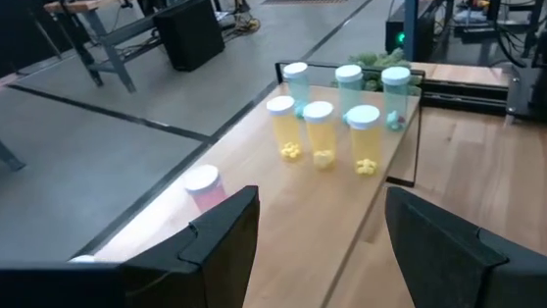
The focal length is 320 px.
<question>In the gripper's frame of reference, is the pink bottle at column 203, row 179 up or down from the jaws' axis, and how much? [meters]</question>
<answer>0.04 m down</answer>
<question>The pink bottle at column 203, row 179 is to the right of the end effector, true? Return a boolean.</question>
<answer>False</answer>
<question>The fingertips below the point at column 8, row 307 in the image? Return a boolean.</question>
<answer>False</answer>
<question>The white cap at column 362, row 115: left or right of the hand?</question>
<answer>Right</answer>
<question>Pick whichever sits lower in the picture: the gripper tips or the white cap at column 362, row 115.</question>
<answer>The gripper tips</answer>
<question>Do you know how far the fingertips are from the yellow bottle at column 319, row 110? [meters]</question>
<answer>Approximately 0.17 m</answer>
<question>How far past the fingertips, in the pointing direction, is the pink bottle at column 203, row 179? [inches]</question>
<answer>Approximately 4 in</answer>
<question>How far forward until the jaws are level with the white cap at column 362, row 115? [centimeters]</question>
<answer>Approximately 16 cm</answer>
